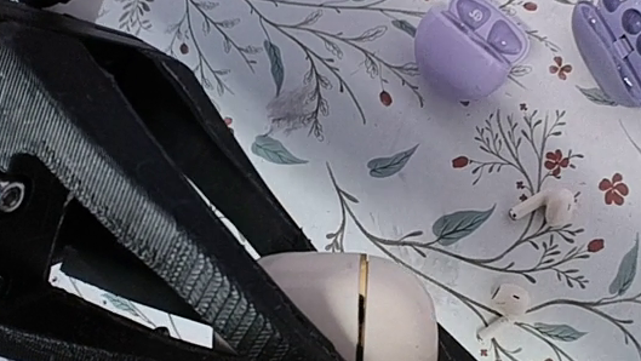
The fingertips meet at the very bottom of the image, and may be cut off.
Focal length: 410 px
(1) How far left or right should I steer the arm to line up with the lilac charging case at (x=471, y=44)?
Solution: For the lilac charging case at (x=471, y=44): 8.0 centimeters right.
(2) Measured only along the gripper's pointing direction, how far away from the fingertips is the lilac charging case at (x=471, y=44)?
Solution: I'd say 10.7 centimeters.
